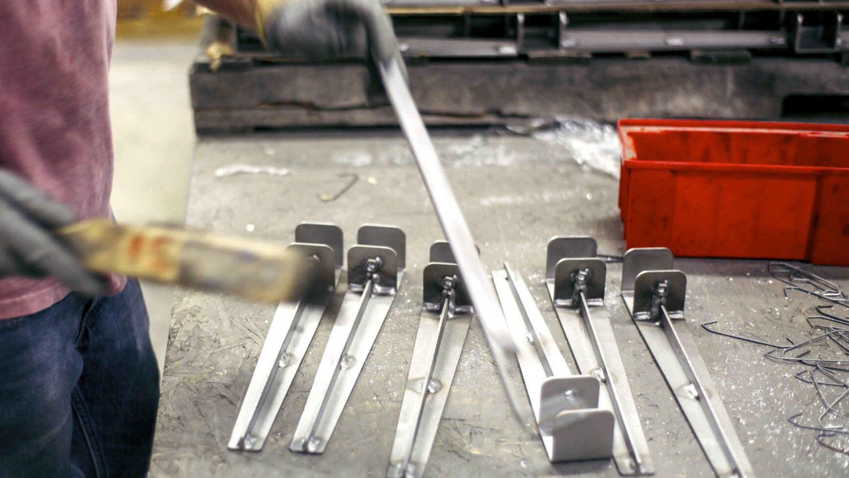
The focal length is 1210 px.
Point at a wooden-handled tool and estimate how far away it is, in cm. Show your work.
Location: (192, 260)
Edges: (60, 236), (312, 278)
Size in pixels = √((312 − 60)² + (278 − 236)²) = 255 px
Physical size ≈ 20.7 cm
Distance = focal length × physical size / size in pixels = 1210 × 20.7 / 255 = 98.2 cm
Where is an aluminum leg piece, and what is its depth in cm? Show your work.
Location: (453, 226)
Edges: (388, 61), (521, 419)
Size in pixels = √((521 − 388)² + (419 − 61)²) = 382 px
Physical size ≈ 38.3 cm
Distance = focal length × physical size / size in pixels = 1210 × 38.3 / 382 = 121.3 cm
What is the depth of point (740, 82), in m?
1.958
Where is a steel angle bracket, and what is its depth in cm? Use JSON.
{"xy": [683, 360], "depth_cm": 130.6}
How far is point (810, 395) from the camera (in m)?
1.267
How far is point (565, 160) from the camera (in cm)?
185.9
